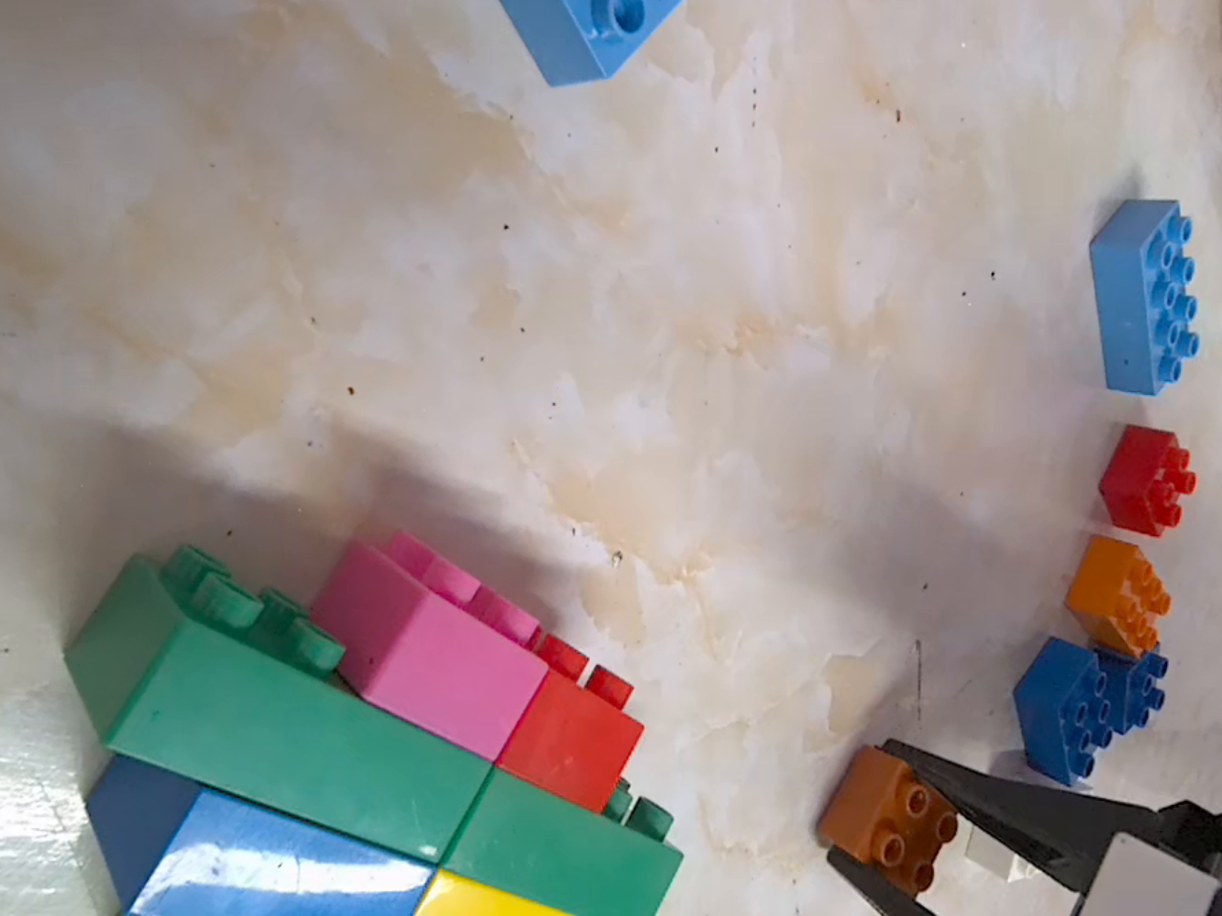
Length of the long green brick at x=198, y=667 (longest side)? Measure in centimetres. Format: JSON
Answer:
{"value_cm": 6.7}
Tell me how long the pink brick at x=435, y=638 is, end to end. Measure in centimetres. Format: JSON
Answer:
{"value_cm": 4.2}
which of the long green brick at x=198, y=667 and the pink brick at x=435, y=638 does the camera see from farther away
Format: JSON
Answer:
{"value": "pink brick"}
